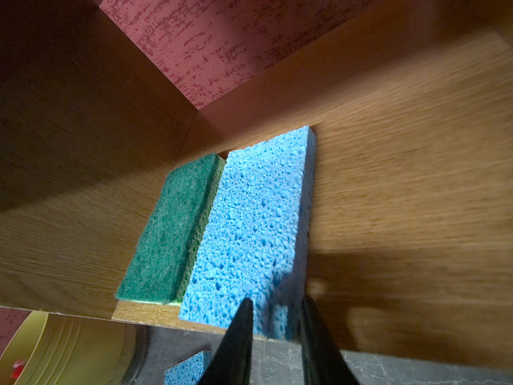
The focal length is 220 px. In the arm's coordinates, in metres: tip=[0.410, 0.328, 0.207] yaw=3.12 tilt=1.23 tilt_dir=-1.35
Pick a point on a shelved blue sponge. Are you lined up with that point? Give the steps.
Shelved blue sponge: pixel (252, 226)
Going straight down, the gripper lands at: (274, 312)
Gap right in the image ≈ -0.013 m
Gap up in the image ≈ 0.045 m
Image right, in the arm's axes = (cos(yaw), sin(yaw)) = (cos(3.12), sin(3.12)) = (-1.000, 0.022)
Image up, in the arm's axes = (-sin(yaw), cos(yaw)) = (-0.022, -1.000)
Move = gap right × image right + gap up × image up = -0.013 × (-1.000, 0.022) + 0.045 × (-0.022, -1.000) = (0.012, -0.045) m
Goal = tip + move = (0.410, 0.328) + (0.012, -0.045) = (0.422, 0.283) m
Length of the move = √(0.012² + (-0.045)²) = 0.047 m
Lined up (within 0.02 m)? 0.047 ≥ 0.02, so no
